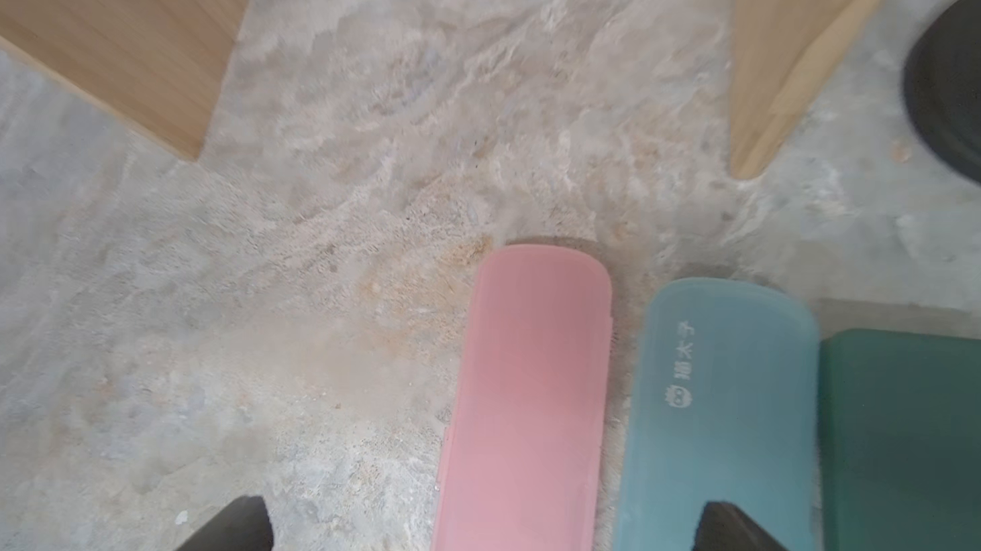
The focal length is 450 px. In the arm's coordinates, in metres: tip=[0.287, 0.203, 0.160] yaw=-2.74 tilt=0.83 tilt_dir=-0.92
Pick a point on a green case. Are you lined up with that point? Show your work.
Green case: pixel (945, 513)
Spot straight below the gripper: (557, 467)
Gap right in the image ≈ 0.152 m
Gap up in the image ≈ -0.010 m
Image right, in the arm's axes = (cos(yaw), sin(yaw)) = (cos(-2.74), sin(-2.74)) = (-0.920, -0.391)
Image up, in the arm's axes = (-sin(yaw), cos(yaw)) = (0.391, -0.920)
Move = gap right · image right + gap up · image up = 0.152 · (-0.920, -0.391) + (-0.010) · (0.391, -0.920) = (-0.144, -0.050) m
Goal = tip + move = (0.287, 0.203) + (-0.144, -0.050) = (0.143, 0.153) m
Distance to move = √((-0.144)² + (-0.050)²) = 0.152 m
Lined up (within 0.02 m)? 0.152 ≥ 0.02, so no
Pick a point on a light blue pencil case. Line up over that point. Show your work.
Light blue pencil case: pixel (721, 440)
Spot straight below the gripper: (557, 467)
Gap right in the image ≈ 0.075 m
Gap up in the image ≈ 0.014 m
Image right, in the arm's axes = (cos(yaw), sin(yaw)) = (cos(-2.74), sin(-2.74)) = (-0.920, -0.391)
Image up, in the arm's axes = (-sin(yaw), cos(yaw)) = (0.391, -0.920)
Move = gap right · image right + gap up · image up = 0.075 · (-0.920, -0.391) + 0.014 · (0.391, -0.920) = (-0.064, -0.042) m
Goal = tip + move = (0.287, 0.203) + (-0.064, -0.042) = (0.223, 0.161) m
Distance to move = √((-0.064)² + (-0.042)²) = 0.077 m
Lined up already (within 0.02 m)? 0.077 ≥ 0.02, so no
